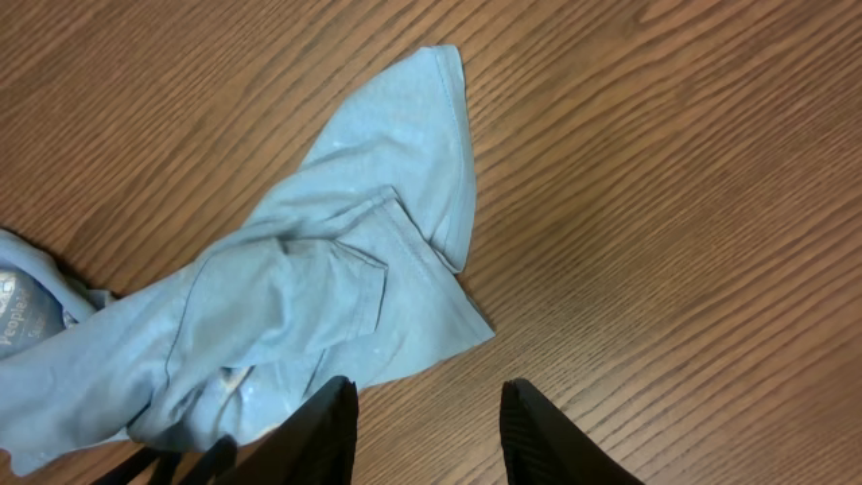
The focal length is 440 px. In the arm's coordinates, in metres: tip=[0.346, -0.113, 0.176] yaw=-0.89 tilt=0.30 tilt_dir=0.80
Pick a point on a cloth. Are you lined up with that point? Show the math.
Cloth: at (321, 297)
Spot straight below the gripper: (439, 261)
Error right in the picture ≈ -0.066 m
Error up in the picture ≈ -0.017 m
Picture right, in the arm's axes = (cos(yaw), sin(yaw)) = (cos(-0.89), sin(-0.89)) = (0.629, -0.777)
Picture up, in the arm's axes = (-sin(yaw), cos(yaw)) = (0.777, 0.629)
Move = error right × picture right + error up × picture up = -0.066 × (0.629, -0.777) + (-0.017) × (0.777, 0.629) = (-0.055, 0.041) m
Goal = tip + move = (0.346, -0.113) + (-0.055, 0.041) = (0.291, -0.072) m
Length of the move = √((-0.055)² + 0.041²) = 0.069 m
Lined up (within 0.02 m)? 0.069 ≥ 0.02, so no
